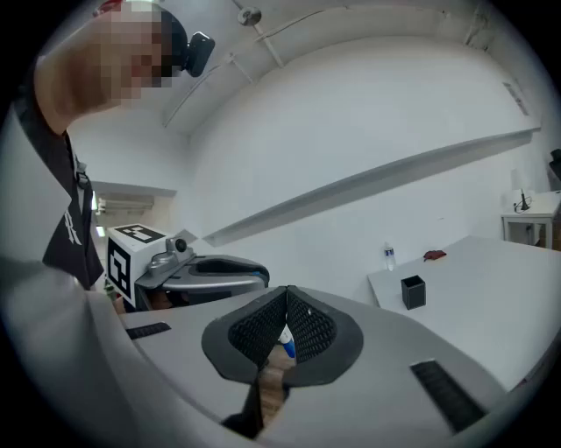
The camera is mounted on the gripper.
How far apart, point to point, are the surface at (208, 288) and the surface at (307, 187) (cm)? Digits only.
83.8
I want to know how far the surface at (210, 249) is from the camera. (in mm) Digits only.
1400
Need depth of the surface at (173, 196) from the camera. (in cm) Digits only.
135.8
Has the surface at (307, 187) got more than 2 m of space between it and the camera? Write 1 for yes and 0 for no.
0
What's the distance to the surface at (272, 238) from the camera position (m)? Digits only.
1.138
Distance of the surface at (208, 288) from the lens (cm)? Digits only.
11.2
